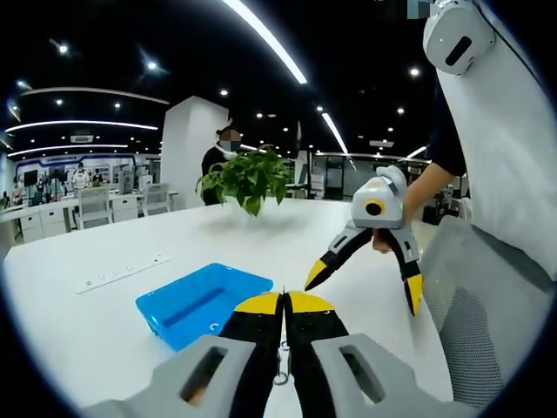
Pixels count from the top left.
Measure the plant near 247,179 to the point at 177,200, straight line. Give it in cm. 285.3 cm
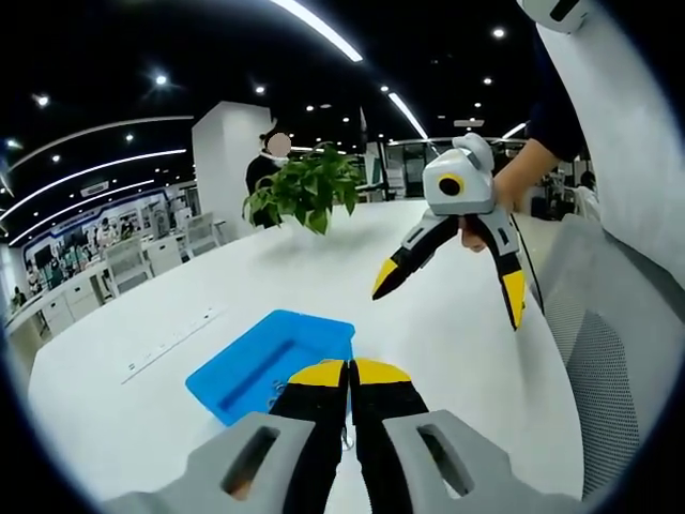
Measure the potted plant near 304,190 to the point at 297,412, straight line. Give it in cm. 61.8 cm
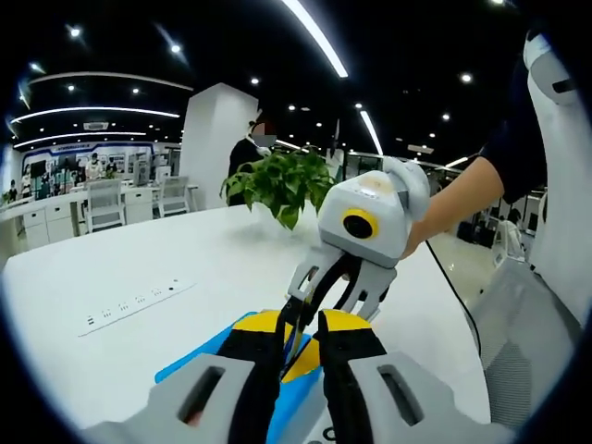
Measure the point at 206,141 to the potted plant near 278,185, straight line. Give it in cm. 281.3 cm
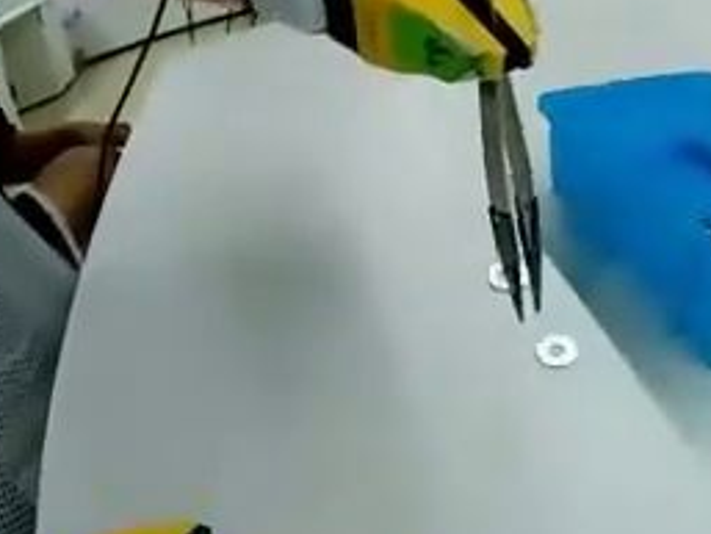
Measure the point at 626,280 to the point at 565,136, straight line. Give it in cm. 7.6 cm
